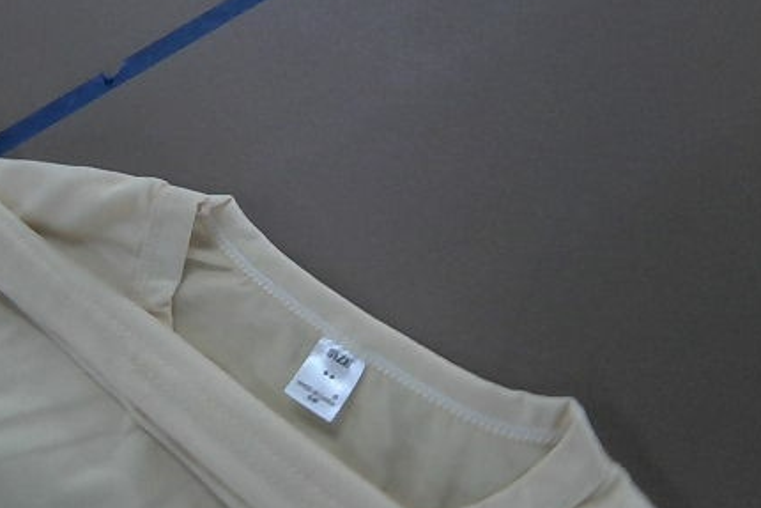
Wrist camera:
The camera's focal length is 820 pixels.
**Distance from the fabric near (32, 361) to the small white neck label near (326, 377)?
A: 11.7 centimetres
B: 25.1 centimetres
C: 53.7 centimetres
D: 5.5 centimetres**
A

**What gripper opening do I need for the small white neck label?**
2.0 centimetres

